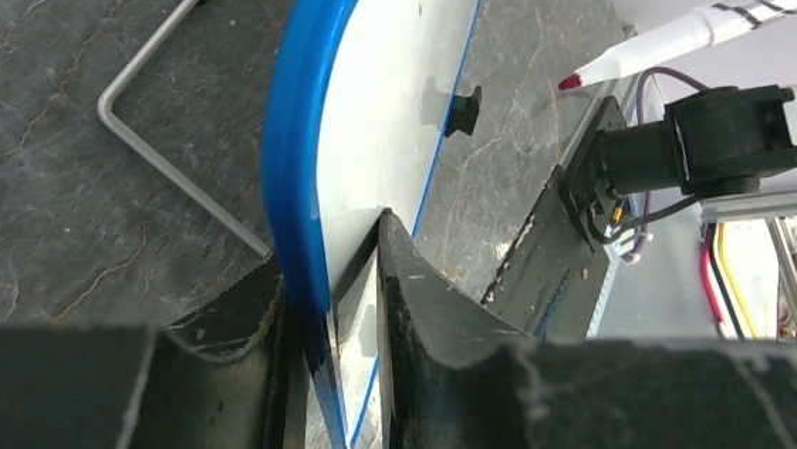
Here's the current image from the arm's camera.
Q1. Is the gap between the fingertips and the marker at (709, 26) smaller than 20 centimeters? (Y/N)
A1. Y.

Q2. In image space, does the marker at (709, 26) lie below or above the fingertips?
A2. Above.

